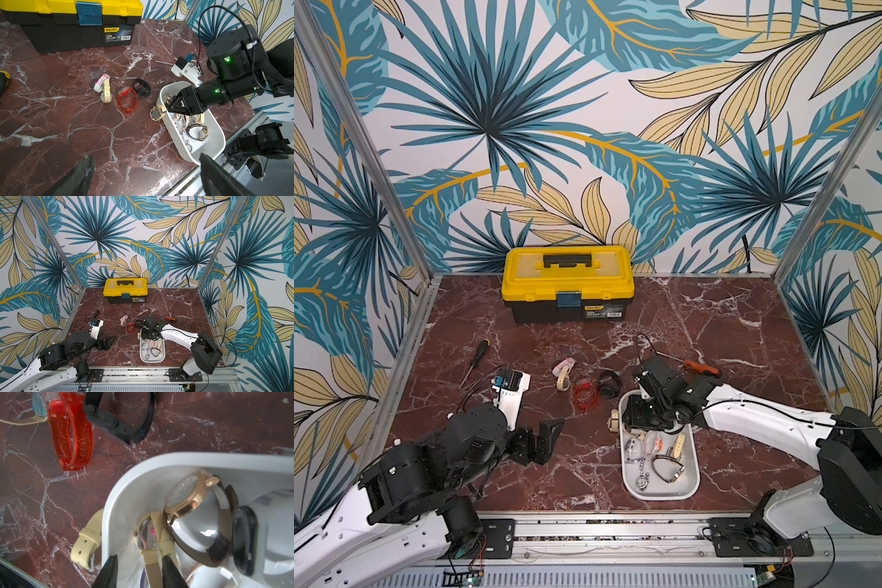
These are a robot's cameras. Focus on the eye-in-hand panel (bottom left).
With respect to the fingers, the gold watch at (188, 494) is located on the right.
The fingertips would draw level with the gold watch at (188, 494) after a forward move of 2.0 cm.
